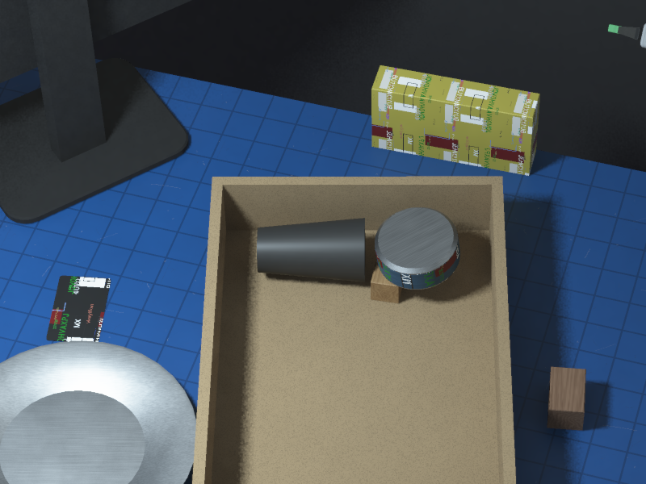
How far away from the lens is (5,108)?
8.401 feet

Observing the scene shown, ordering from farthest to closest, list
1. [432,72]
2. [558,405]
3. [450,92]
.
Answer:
[432,72], [450,92], [558,405]

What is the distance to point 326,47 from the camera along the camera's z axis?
3007mm

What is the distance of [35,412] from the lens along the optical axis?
90.38 inches

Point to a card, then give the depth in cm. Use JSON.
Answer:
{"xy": [78, 309], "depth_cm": 238.4}

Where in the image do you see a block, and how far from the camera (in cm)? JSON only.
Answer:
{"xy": [566, 398], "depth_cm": 225.9}

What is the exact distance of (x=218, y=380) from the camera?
2319 mm

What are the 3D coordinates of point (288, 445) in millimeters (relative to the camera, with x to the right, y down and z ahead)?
(-34, 199, 2265)

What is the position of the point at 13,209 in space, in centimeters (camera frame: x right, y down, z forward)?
(-32.9, -3.5, 246.3)

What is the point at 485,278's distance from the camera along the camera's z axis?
2.397 meters

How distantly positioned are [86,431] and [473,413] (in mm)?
381

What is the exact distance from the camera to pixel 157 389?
7.545 feet

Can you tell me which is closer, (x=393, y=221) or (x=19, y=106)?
(x=393, y=221)

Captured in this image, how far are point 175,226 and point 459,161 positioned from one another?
31.6 centimetres

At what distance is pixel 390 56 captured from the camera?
298.3cm

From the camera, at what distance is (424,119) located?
2.470 m

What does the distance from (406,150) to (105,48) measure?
750 mm

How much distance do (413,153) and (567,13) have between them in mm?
420

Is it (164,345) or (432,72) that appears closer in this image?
(164,345)
